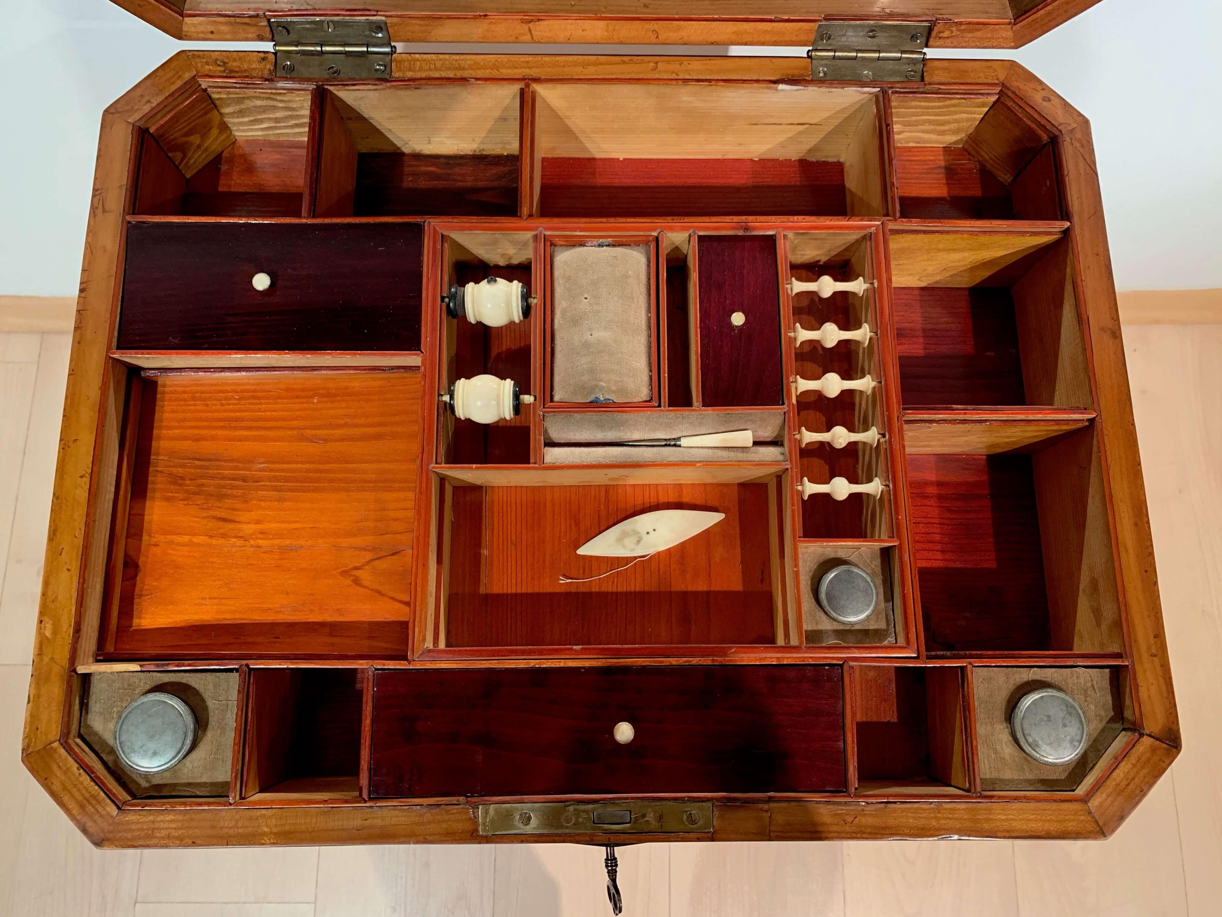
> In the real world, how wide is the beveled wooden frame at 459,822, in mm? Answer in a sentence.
Edge to edge, the beveled wooden frame at 459,822 spans 480 mm.
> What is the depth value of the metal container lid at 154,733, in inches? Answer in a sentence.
Along the camera's viewing axis, the metal container lid at 154,733 is 16.9 in out.
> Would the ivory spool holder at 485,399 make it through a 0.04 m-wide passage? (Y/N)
Y
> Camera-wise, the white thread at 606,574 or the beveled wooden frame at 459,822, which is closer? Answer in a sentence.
The white thread at 606,574 and the beveled wooden frame at 459,822 differ in depth, and the closer of them is the beveled wooden frame.
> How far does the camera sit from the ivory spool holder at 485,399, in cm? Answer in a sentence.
Relative to the camera, the ivory spool holder at 485,399 sits at a depth of 46.6 cm.
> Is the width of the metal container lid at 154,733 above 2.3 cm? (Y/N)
Y
